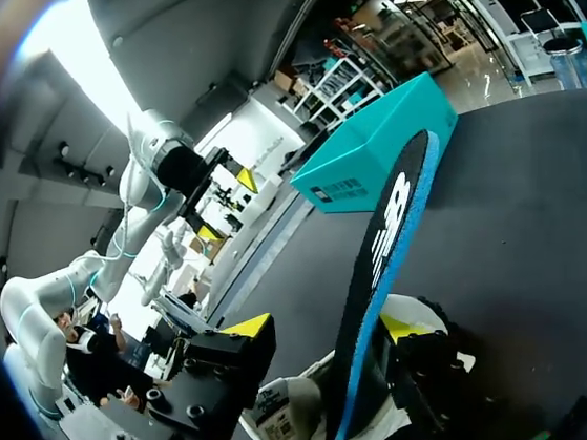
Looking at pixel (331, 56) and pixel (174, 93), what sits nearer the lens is pixel (331, 56).
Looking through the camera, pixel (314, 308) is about 374 mm away.
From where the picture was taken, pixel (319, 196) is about 565 mm away.
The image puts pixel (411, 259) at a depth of 264 mm.
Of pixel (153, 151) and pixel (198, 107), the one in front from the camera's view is pixel (153, 151).
